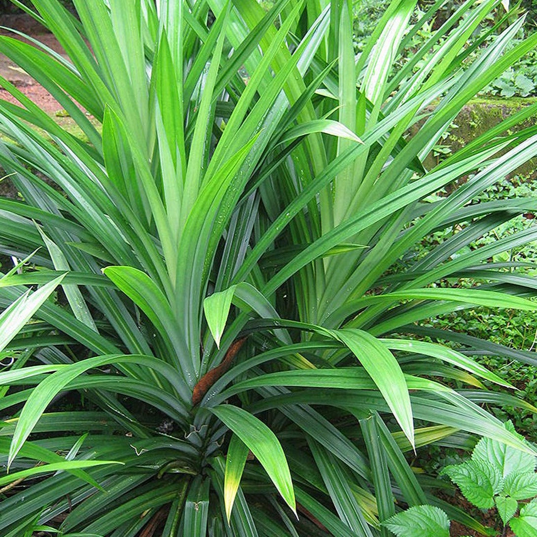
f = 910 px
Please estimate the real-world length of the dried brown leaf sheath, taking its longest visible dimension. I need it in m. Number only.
0.13

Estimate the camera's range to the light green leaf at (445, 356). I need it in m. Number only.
1.20

